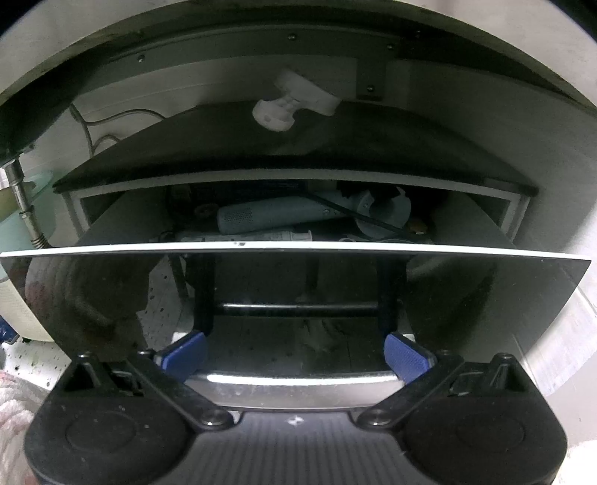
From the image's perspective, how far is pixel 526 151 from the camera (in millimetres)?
202

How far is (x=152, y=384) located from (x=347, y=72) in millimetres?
635

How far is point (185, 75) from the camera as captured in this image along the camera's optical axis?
475 millimetres

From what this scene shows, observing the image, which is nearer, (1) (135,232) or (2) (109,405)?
(2) (109,405)

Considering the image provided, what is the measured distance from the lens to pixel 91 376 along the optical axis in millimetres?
66

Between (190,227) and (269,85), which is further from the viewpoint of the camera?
(269,85)

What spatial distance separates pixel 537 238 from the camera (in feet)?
0.673

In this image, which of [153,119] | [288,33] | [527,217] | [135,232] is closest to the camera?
[527,217]

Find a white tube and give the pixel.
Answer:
(246, 237)

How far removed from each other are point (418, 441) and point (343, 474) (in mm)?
18

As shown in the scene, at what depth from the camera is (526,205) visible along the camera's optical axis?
0.698 feet

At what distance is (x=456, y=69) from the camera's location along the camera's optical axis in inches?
11.14

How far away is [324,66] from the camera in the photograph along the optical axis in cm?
47.4

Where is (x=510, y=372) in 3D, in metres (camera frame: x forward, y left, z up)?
(0.072, -0.072, -0.035)

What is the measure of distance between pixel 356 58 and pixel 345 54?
2.5 cm

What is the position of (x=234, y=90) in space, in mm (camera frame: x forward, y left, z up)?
(512, 153, 407)

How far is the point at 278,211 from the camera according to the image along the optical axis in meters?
0.321

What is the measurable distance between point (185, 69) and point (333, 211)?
51.7cm
